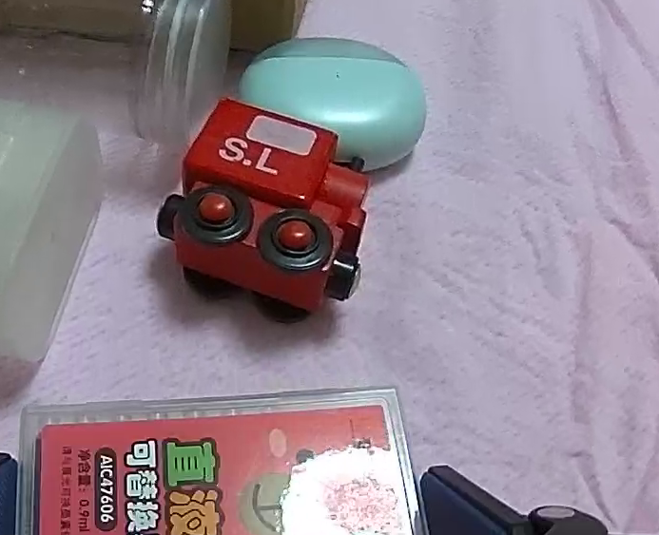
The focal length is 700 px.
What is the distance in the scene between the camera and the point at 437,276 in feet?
0.670

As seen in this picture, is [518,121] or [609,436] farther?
[518,121]

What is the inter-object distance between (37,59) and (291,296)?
102 mm

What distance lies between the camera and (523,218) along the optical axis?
22.1cm

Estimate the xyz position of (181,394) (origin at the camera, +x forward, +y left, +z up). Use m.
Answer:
(0.176, 0.038, -0.033)

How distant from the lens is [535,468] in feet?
0.585

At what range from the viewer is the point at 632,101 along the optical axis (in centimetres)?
25.7

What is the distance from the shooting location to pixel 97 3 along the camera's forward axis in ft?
0.610

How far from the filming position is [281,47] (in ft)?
0.732

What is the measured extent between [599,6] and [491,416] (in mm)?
205

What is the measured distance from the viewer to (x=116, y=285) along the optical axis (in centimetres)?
18.9

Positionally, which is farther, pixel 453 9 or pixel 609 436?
pixel 453 9

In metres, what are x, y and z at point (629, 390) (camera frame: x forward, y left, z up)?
(0.193, -0.089, -0.034)

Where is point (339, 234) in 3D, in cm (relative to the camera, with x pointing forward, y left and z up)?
(17.9, -0.2, 0.8)

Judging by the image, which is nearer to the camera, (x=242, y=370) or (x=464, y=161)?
(x=242, y=370)

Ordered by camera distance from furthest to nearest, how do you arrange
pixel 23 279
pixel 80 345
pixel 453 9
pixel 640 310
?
pixel 453 9 > pixel 640 310 > pixel 80 345 > pixel 23 279

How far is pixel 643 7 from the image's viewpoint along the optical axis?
0.969ft

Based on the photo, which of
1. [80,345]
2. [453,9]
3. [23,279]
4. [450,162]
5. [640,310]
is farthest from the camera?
[453,9]

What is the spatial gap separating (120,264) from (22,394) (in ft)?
0.152

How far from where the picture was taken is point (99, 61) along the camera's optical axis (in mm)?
188

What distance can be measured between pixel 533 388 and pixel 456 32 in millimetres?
144

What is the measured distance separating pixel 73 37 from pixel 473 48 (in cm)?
14.8

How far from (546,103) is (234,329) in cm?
14.5
